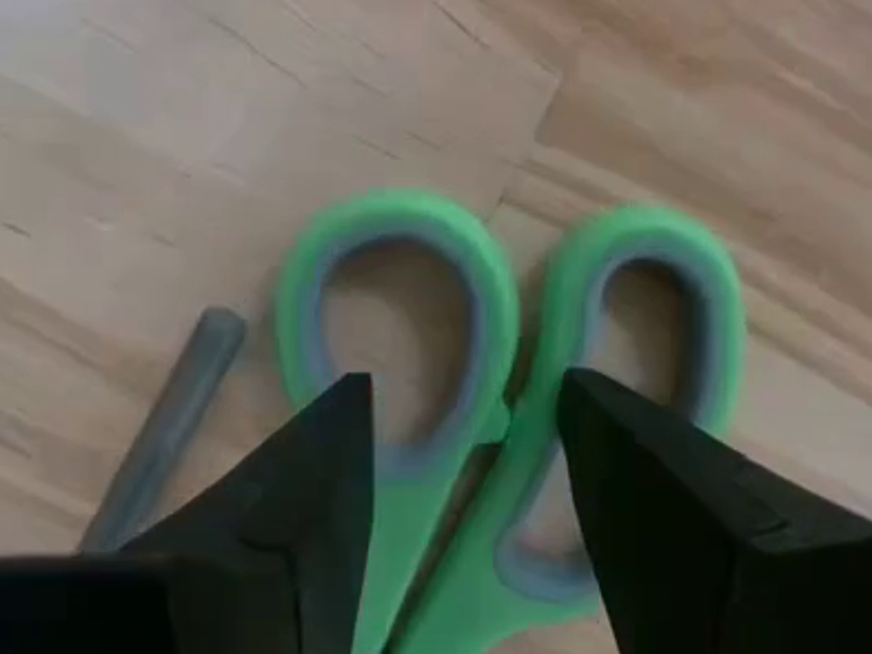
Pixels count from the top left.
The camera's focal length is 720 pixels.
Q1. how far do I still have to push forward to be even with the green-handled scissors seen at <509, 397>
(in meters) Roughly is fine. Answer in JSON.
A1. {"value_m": 0.01}

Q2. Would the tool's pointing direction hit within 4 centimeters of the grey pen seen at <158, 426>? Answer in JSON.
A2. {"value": false}

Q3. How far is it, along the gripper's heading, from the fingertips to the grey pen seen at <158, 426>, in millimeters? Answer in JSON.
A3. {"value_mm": 15}

